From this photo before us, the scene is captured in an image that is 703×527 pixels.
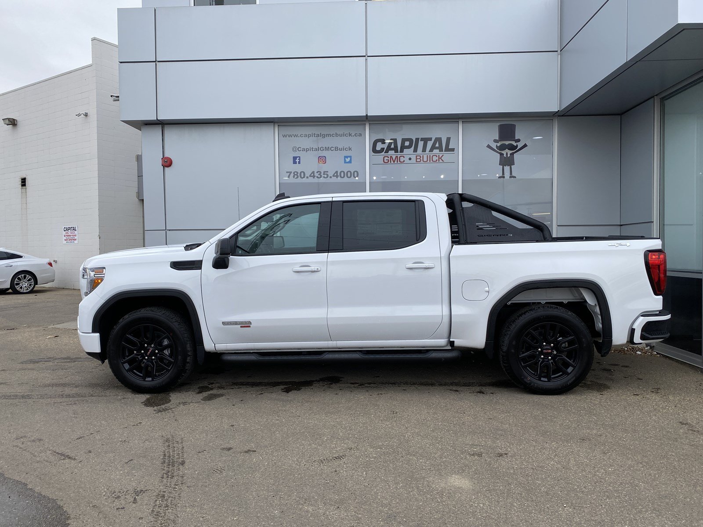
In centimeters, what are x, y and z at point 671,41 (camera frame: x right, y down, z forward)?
(347, -241, 538)

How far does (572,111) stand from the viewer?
8.38m

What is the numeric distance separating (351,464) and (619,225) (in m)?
7.12

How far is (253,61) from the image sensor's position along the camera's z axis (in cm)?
871

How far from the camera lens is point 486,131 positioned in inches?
347

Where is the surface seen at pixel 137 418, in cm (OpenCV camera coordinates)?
(-191, 138, 442)

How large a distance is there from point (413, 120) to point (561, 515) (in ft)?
23.9

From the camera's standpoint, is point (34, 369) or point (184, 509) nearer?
point (184, 509)

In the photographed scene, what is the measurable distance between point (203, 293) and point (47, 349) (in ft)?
14.1

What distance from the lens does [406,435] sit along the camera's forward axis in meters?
3.97

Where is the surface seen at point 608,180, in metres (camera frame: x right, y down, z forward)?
(4.43, -1.43, 8.54)

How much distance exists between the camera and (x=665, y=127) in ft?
23.8

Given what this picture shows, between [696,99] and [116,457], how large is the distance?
25.5 ft

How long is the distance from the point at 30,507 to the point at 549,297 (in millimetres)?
4489

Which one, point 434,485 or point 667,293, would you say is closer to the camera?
point 434,485

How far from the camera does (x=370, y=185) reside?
904 centimetres

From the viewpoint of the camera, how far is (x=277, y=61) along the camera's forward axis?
869 cm

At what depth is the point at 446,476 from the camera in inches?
130

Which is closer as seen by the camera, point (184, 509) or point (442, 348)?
point (184, 509)

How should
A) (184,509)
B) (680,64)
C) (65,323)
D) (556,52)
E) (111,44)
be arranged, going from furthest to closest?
(111,44) → (65,323) → (556,52) → (680,64) → (184,509)

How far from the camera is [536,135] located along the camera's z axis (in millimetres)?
8766

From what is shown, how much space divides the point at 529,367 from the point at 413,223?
5.96ft

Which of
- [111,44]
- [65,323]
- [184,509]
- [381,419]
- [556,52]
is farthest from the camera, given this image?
[111,44]
